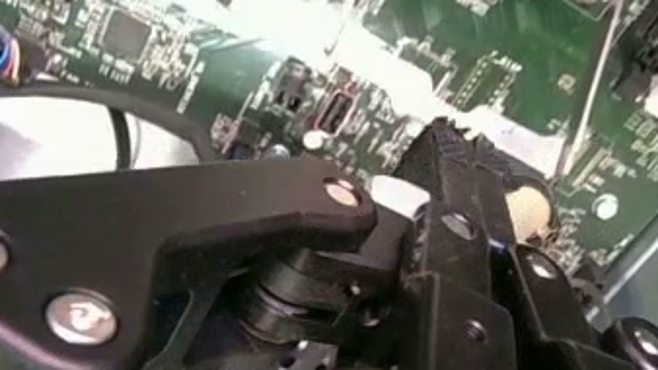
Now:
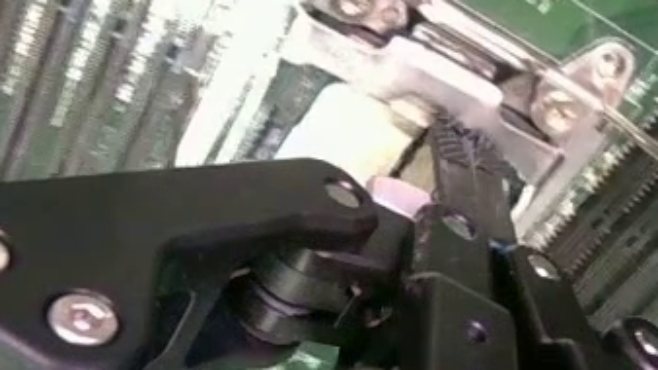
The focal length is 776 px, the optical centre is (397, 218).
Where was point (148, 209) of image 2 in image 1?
on the gripper
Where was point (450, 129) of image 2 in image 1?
moved
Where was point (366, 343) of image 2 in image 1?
on the gripper
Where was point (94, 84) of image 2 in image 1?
out of view
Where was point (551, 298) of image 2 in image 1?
on the gripper
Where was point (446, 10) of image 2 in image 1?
out of view
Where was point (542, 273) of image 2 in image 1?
on the gripper
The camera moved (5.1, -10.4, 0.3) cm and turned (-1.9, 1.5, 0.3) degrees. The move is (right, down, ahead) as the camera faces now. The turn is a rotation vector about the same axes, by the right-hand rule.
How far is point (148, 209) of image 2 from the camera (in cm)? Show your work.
Match in image 1: it moves with the camera, so can't triangulate
Depth ≈ 8.7 cm
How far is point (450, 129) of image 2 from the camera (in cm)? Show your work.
Match in image 1: it moved, so can't triangulate
Depth ≈ 15.3 cm
